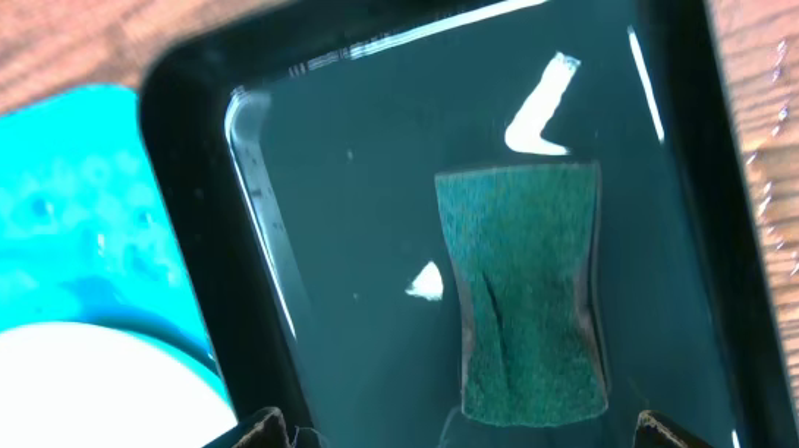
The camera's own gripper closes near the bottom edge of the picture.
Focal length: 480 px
Tell me the up/down offset of the green sponge at (518, 211) relative to the end effector's line of sight in the wrist image. Report lengths in inches. Return JSON. Positive means down.
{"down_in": -0.8}

For the next grasp on the green sponge at (518, 211), shift left or shift right? Return JSON.
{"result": "right"}

